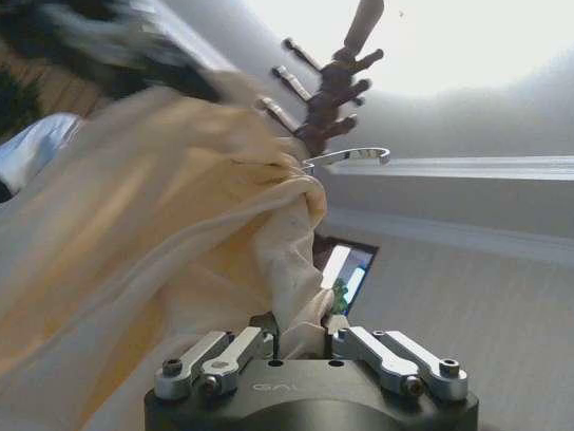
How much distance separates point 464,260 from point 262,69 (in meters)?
2.60

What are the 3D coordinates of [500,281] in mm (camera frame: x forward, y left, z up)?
(3667, -1891, -587)

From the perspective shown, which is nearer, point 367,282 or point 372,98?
point 372,98

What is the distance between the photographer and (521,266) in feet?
11.81

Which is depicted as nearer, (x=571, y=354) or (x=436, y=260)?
(x=571, y=354)

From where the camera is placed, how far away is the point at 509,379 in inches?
127.04

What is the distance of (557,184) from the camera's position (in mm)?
2768

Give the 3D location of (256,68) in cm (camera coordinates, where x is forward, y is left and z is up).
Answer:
(353.1, 25.5, 124.6)

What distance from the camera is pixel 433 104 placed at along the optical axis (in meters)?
2.83

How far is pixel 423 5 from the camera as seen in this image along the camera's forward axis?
2141 mm

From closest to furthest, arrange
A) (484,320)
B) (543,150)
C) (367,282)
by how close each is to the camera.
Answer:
1. (543,150)
2. (484,320)
3. (367,282)

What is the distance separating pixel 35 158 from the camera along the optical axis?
2.54 meters

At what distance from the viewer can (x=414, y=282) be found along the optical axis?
4.33 m

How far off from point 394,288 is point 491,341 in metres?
1.18

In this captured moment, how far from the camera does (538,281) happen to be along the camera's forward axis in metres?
3.44

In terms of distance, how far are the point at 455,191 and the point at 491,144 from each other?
27.57 inches

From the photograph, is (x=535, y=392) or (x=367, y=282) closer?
(x=535, y=392)

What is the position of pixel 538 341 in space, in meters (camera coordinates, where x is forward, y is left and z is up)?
(3.214, -1.962, -0.986)

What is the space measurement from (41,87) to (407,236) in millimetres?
4173

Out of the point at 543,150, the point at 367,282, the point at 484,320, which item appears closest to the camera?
the point at 543,150

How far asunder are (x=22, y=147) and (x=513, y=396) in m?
3.89

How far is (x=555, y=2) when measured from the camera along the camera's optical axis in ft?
5.96

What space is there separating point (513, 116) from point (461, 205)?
127.6 centimetres
